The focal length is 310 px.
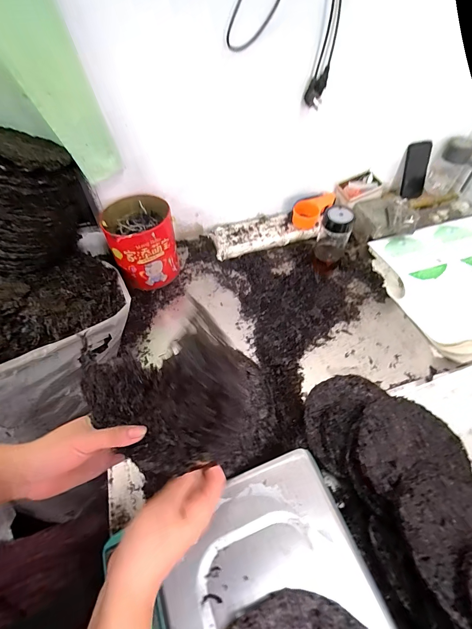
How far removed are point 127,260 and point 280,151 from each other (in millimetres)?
512

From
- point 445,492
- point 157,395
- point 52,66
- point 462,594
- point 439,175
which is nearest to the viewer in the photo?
point 157,395

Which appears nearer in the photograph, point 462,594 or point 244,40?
point 462,594

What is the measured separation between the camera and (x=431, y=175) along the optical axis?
3.356 feet

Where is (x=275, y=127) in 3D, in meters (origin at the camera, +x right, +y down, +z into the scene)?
(0.101, -0.482, 0.787)

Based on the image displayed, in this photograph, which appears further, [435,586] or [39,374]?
[39,374]

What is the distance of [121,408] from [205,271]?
60.4cm

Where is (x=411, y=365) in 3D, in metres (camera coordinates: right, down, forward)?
(0.406, 0.119, 0.710)

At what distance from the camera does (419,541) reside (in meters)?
0.419

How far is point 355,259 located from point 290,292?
258 millimetres

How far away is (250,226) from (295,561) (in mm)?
812

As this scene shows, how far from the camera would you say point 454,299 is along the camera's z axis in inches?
30.04

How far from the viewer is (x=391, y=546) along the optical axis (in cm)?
46.8

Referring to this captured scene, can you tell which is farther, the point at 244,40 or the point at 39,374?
the point at 244,40

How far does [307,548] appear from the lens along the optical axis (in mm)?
373

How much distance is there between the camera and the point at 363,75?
0.768m

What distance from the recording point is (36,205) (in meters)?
0.608

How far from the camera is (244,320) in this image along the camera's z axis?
781 millimetres

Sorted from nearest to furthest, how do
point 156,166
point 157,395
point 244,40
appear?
point 157,395 → point 244,40 → point 156,166

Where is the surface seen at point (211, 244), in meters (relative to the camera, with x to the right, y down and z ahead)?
(-0.078, -0.220, 0.966)

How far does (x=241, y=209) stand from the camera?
0.966m

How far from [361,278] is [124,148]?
2.410ft

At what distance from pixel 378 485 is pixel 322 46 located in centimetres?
88.3
